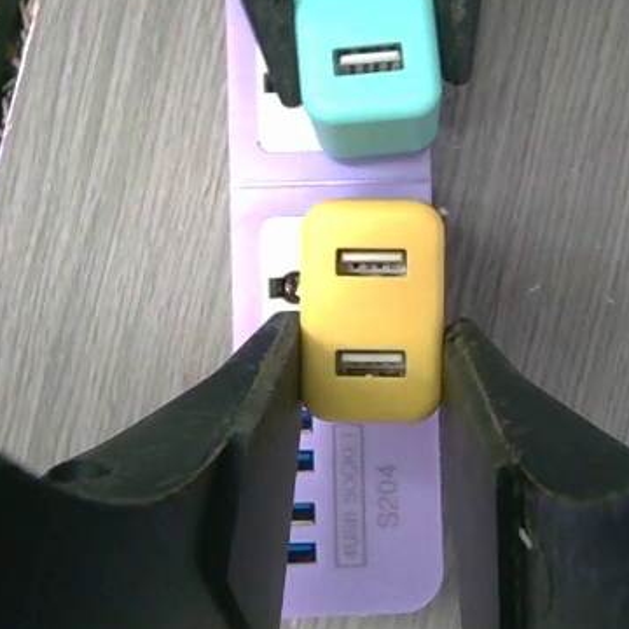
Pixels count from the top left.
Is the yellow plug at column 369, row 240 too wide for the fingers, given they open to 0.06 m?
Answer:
No
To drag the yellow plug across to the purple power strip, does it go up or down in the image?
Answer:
Down
